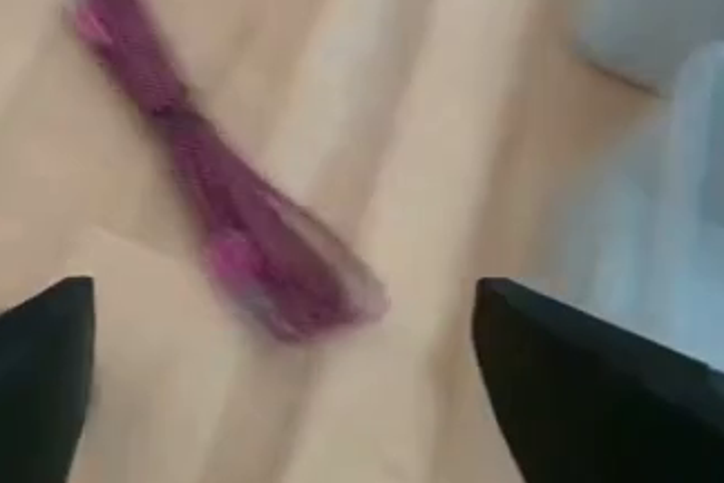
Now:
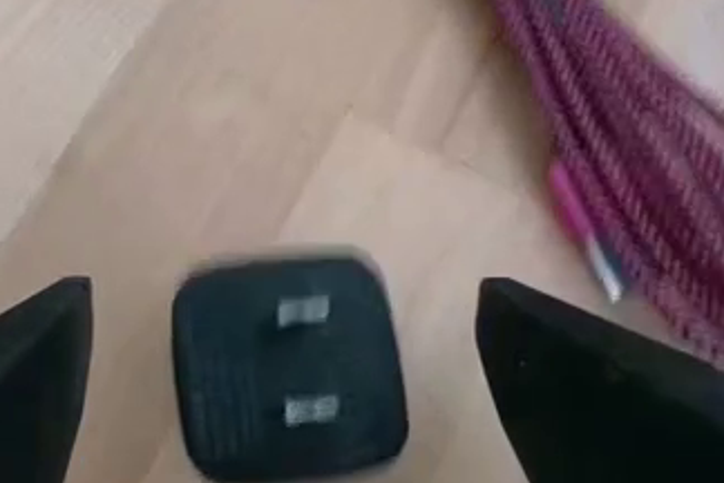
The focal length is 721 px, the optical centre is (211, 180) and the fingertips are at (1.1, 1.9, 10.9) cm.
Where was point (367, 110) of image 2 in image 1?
[97, 219]
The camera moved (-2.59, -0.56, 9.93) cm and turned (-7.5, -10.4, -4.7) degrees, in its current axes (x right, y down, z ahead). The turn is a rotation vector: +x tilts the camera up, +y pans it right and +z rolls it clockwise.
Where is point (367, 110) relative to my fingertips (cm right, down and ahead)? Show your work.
Match in image 1: (97, 219)
Lens distortion: small
With the camera's turn undone = (97, 219) rotated by (7.5, 10.4, 4.7) degrees = (230, 120)
Shift in x = 230 - 367 = -137 px
Pixels from centre = 230 - 211 = 19 px
Depth = (focal length × move right - pixels from centre × move ahead) / shift = (721 × (-2.59) - 19 × 9.93) / (-137) = (-1867.39 - 188.67) / (-137) = -2056.06 / (-137) = 15.0 cm
Right of the camera = (x - centre x) × depth / focal length = (367 - 211) × 15.0 / 721 = 3.2 cm
Down from the camera = (y - centre y) × depth / focal length = (110 - 180) × 15.0 / 721 = -1.5 cm
Offset = (right, down, depth) - fingertips = (3.2, -1.5, 15.0) - (1.1, 1.9, 10.9) = (2.1, -3.4, 4.1) cm
Between the fingers? no
